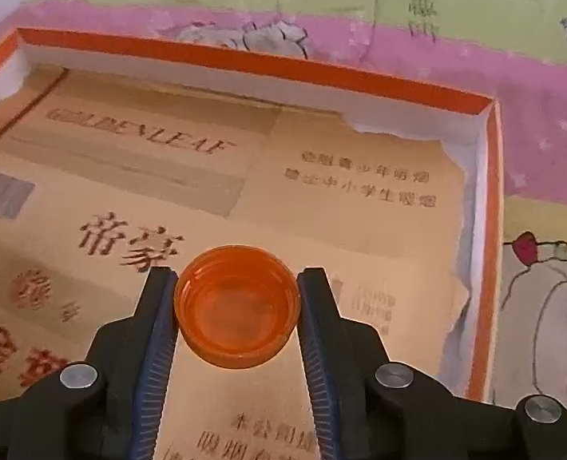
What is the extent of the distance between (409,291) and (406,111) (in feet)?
0.316

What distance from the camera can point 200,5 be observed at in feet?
1.100

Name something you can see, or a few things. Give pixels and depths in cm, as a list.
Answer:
- orange bottle cap (237,311): 11.5 cm

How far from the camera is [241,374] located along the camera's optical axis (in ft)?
0.595

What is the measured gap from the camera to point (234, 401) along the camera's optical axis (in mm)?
176

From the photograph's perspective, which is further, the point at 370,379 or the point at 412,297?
the point at 412,297

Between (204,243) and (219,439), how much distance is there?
3.28 inches

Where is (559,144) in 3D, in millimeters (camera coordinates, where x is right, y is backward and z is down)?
(160, -249, -43)

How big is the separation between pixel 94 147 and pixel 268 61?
0.103 meters

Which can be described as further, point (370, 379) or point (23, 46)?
point (23, 46)

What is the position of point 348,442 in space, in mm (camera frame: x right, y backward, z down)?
(10, -68, 32)

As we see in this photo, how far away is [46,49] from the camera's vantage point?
28.0cm

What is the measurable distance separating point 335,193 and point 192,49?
112 millimetres

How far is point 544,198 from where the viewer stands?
22.9 cm

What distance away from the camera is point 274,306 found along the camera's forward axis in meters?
0.116

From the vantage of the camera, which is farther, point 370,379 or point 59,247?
point 59,247

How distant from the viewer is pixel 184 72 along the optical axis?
0.264 metres

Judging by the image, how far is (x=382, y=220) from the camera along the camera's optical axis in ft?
0.715
